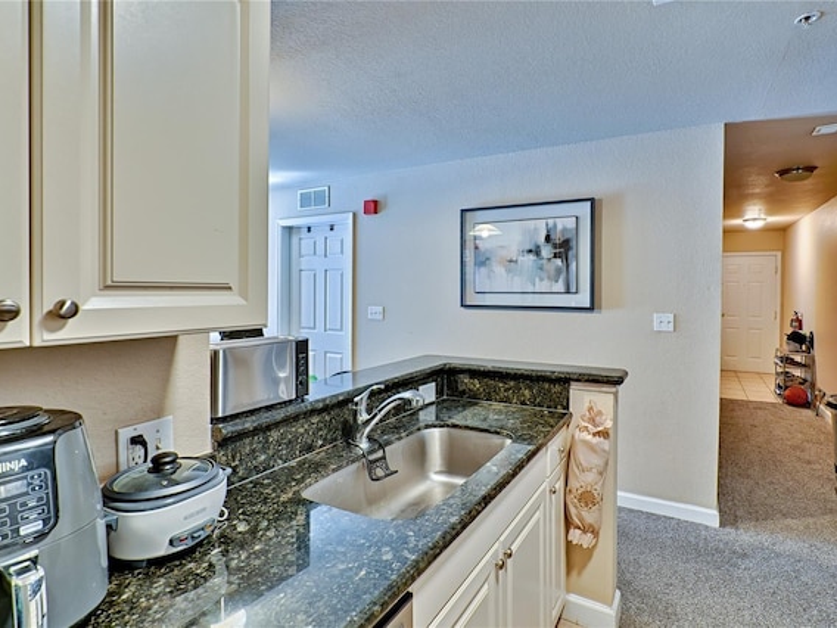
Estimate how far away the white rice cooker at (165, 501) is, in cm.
83.9
